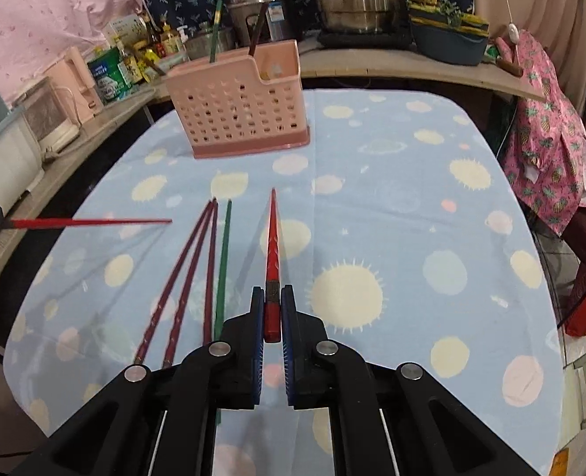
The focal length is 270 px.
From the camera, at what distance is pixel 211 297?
0.796ft

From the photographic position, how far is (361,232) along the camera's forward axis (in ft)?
0.87

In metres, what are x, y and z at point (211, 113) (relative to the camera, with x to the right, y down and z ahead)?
(-0.111, -0.173, 0.339)

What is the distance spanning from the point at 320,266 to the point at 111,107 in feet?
2.66

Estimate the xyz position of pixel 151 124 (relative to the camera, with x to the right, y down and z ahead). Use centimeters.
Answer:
(-42.8, -34.6, 69.7)

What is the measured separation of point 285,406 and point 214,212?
0.735 ft

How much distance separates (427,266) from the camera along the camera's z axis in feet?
0.76

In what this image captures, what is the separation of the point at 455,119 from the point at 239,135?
0.37m

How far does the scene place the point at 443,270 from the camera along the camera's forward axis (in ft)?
0.74

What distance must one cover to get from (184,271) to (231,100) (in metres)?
0.23

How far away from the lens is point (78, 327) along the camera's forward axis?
0.760ft

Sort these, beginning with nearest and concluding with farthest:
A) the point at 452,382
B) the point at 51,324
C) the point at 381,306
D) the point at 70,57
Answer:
the point at 452,382 < the point at 381,306 < the point at 51,324 < the point at 70,57

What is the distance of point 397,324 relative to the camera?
8.01 inches

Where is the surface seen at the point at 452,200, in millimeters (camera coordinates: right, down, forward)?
(184, -41, 275)

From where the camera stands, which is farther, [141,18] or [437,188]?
[141,18]

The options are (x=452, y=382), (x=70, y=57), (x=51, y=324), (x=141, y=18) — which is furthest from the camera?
(x=141, y=18)

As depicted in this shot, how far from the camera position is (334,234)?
269 millimetres

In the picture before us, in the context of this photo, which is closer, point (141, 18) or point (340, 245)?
point (340, 245)

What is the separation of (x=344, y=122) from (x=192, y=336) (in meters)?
0.37

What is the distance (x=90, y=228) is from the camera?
13.28 inches

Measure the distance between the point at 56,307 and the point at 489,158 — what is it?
25.28 inches

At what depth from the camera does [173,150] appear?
0.43m

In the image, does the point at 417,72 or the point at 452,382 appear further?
the point at 417,72
